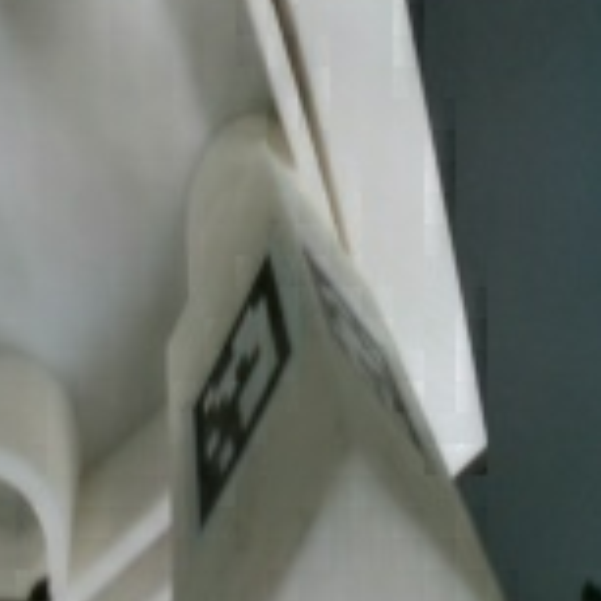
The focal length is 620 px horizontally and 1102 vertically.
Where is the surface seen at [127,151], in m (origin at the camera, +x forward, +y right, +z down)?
(0.145, -0.041, -0.020)

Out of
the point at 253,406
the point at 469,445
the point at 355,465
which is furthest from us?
the point at 469,445

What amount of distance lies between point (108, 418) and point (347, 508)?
106 millimetres

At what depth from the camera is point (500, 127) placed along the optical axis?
0.165 meters

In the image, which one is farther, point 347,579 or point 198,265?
point 198,265

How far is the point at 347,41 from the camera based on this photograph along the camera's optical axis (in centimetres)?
12.1

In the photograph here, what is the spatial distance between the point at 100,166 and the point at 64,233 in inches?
0.50

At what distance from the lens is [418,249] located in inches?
5.27

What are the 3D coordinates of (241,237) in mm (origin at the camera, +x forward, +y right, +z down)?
(117, -11, -7)

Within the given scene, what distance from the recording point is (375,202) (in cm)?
13.0

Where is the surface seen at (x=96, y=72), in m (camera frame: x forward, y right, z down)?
(0.139, -0.046, -0.029)

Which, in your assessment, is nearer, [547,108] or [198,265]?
[198,265]

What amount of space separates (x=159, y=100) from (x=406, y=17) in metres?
0.058

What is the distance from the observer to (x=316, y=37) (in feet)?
0.393

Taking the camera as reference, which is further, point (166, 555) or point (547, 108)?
point (547, 108)

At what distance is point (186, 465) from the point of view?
0.099m

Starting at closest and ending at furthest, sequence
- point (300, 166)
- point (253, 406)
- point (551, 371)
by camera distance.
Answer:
point (253, 406) → point (300, 166) → point (551, 371)

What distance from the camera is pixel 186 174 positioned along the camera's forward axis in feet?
0.488

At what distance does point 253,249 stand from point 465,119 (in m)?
0.076

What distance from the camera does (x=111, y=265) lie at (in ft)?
0.492

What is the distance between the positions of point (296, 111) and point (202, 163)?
0.033 meters

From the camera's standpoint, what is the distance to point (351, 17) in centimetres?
12.0
